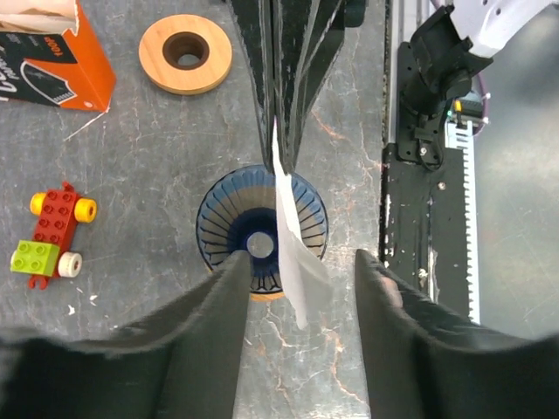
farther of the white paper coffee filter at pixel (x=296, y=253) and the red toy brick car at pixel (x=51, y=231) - The red toy brick car.
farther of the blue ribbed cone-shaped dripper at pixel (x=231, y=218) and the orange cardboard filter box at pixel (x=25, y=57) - The orange cardboard filter box.
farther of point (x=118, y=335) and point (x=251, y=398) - Point (x=251, y=398).
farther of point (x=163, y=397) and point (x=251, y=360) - Point (x=251, y=360).
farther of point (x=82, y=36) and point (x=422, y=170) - Point (x=422, y=170).
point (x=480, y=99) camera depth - 55.1 cm.
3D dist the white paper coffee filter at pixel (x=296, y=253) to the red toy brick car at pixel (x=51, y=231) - 38.0 cm.
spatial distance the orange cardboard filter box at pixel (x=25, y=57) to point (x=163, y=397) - 46.8 cm.
